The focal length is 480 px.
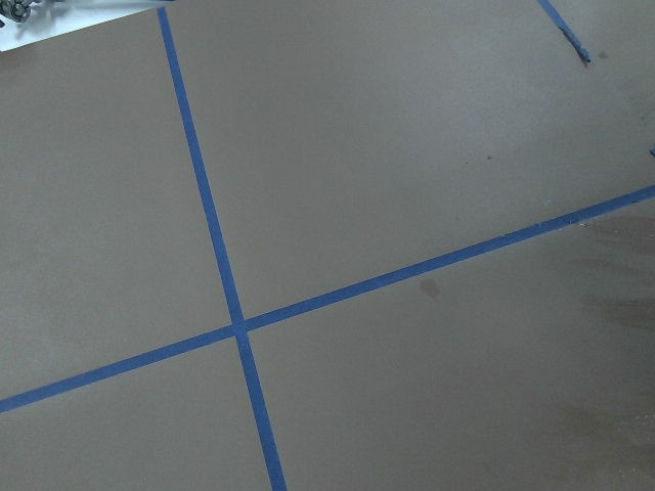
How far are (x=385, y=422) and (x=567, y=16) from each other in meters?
0.457

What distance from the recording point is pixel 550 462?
0.337 metres

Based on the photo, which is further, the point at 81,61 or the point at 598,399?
the point at 81,61

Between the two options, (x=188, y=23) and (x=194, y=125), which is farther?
(x=188, y=23)

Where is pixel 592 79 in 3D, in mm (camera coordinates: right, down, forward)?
(261, -167, 469)

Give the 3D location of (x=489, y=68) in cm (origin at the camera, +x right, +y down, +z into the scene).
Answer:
(16.4, -18.3, 48.3)

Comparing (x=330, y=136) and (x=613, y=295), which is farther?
(x=330, y=136)

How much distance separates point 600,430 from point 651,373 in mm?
61

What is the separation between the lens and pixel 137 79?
506 millimetres

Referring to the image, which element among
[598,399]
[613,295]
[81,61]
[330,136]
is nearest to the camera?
[598,399]

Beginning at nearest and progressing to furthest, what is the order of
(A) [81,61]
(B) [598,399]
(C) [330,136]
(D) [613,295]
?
(B) [598,399] → (D) [613,295] → (C) [330,136] → (A) [81,61]

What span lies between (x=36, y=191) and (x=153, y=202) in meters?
0.119

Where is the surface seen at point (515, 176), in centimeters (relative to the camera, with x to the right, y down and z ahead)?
(16.9, -6.5, 43.1)

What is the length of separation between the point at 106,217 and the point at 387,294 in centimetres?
26.7

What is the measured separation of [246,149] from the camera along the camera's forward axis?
0.461 metres

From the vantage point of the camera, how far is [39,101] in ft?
1.648

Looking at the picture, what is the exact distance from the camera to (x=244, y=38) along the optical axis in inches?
20.52

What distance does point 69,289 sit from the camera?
1.357 feet

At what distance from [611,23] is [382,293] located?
0.387 meters

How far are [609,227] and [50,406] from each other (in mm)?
481

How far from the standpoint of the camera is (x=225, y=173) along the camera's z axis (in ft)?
1.482

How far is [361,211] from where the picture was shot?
1.399 ft

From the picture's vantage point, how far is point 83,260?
1.392 feet
